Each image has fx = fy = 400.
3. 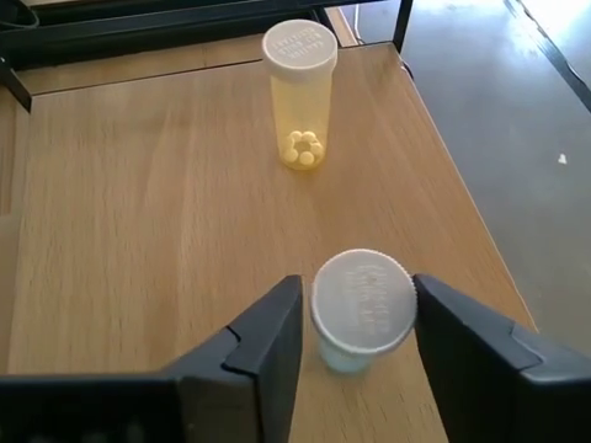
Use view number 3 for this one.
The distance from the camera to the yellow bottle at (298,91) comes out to 5.7 inches.
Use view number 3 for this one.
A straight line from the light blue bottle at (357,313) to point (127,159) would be 5.7 inches long.
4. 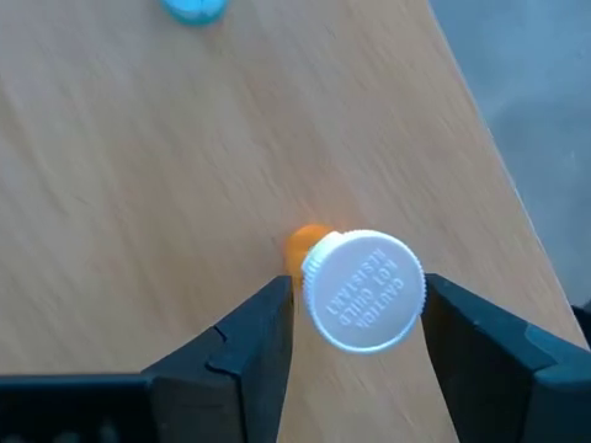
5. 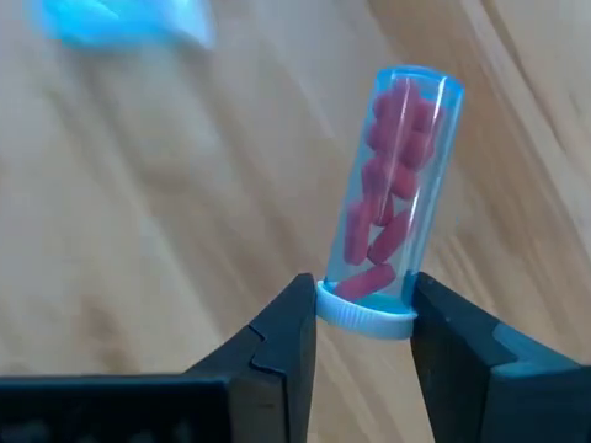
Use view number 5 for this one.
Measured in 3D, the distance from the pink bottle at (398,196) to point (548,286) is 4.6 inches.
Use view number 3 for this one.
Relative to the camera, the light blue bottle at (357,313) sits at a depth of 3.6 inches.
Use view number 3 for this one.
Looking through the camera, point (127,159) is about 7.6 inches away.
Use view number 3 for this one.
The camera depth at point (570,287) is 45.9 inches.
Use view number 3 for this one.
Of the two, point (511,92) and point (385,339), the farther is point (511,92).
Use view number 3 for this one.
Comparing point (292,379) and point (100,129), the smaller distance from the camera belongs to point (292,379).
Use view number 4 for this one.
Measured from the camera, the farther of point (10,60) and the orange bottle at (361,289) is point (10,60).
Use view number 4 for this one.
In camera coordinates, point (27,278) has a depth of 5.2 inches.
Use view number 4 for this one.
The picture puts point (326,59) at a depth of 5.5 inches.
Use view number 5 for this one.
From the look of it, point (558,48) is 6.4 inches from the camera.
